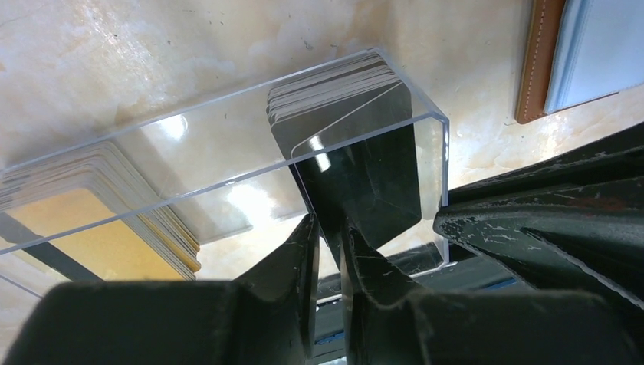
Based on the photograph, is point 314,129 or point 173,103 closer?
point 314,129

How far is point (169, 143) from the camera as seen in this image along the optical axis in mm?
164

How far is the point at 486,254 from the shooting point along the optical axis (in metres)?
0.125

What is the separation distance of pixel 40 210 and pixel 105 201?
26 mm

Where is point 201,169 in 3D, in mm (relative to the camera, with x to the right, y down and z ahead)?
(-65, -7, 178)

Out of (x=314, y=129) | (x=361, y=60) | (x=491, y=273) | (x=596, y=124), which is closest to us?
(x=314, y=129)

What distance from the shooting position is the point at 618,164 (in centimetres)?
9.1

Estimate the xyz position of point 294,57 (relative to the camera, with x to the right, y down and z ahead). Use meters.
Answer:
(-0.012, -0.055, 0.146)

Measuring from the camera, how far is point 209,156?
17.3 centimetres

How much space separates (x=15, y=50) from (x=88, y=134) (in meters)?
0.040

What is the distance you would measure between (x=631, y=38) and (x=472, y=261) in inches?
7.50

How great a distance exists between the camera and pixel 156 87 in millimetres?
145

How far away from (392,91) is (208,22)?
0.254ft

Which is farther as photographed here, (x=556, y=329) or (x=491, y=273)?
(x=491, y=273)

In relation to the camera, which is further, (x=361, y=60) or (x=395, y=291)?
(x=361, y=60)

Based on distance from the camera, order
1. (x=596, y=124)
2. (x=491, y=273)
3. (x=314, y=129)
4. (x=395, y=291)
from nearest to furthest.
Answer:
(x=395, y=291) < (x=314, y=129) < (x=596, y=124) < (x=491, y=273)

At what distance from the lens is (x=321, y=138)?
0.120 metres

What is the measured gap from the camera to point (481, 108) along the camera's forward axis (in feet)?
0.587

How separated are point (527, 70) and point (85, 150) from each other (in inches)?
8.56

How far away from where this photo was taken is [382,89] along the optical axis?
12.5cm

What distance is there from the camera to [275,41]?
0.140m

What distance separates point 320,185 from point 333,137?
0.083 ft

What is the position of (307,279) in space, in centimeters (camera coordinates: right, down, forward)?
(-0.4, 2.5, 8.6)
